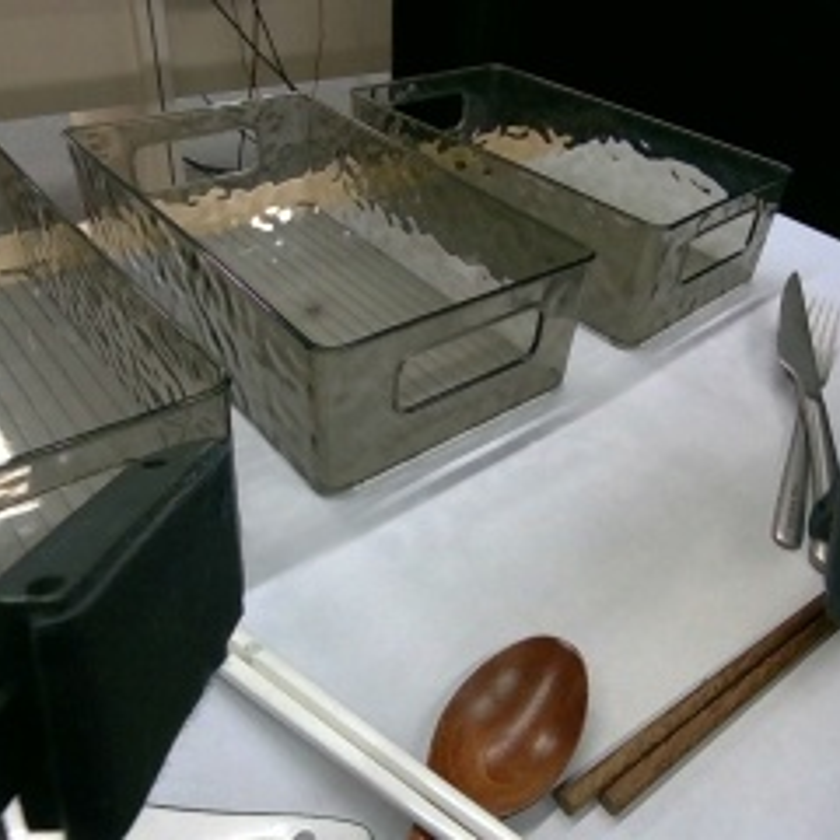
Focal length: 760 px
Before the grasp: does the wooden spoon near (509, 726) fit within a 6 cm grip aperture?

yep

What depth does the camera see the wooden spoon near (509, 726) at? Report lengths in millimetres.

The wooden spoon near (509, 726) sits about 233 mm away.

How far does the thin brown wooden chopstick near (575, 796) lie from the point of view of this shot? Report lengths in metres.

0.232 m.

